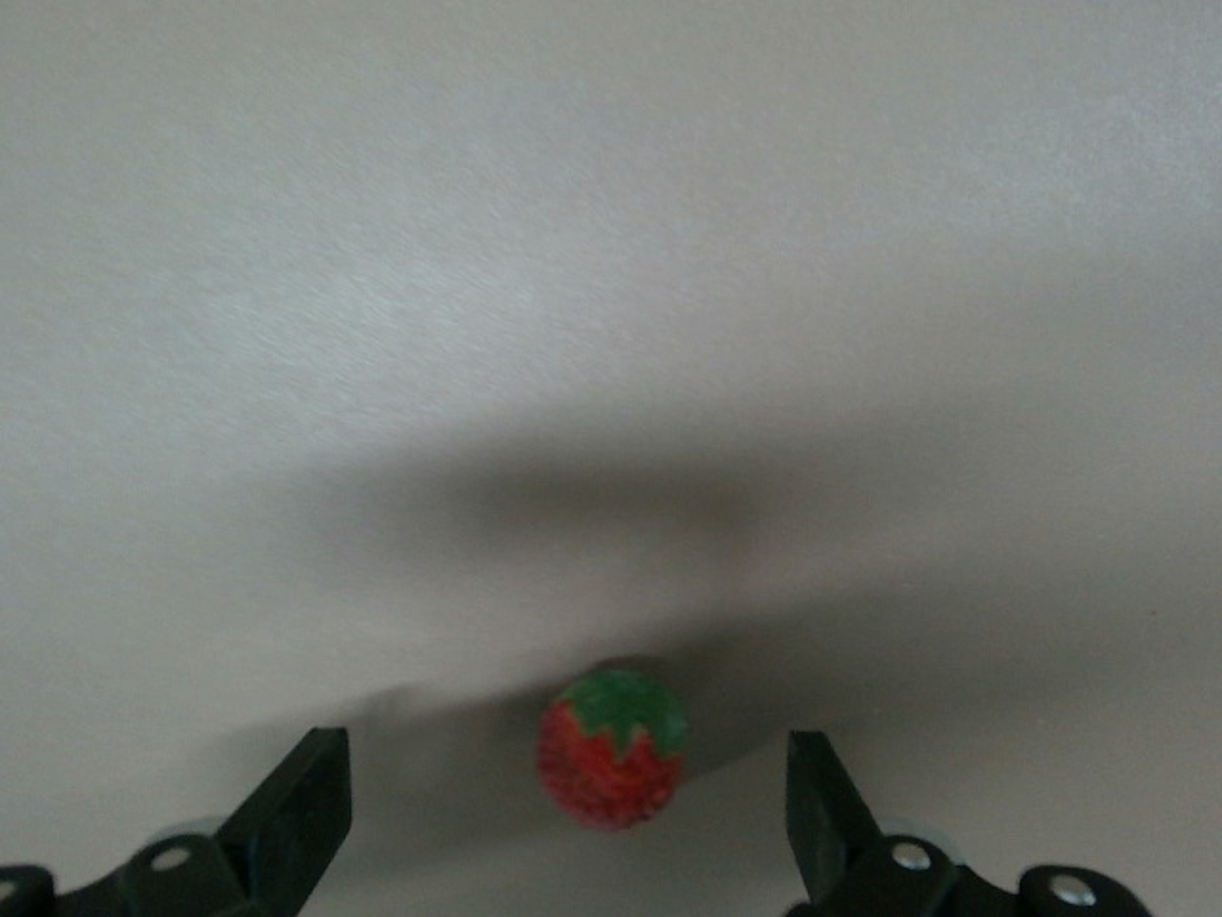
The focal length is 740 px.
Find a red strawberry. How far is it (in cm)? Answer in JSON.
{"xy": [613, 734], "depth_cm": 14.5}
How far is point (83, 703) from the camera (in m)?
0.16
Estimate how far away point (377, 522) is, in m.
0.16
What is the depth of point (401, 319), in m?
0.16
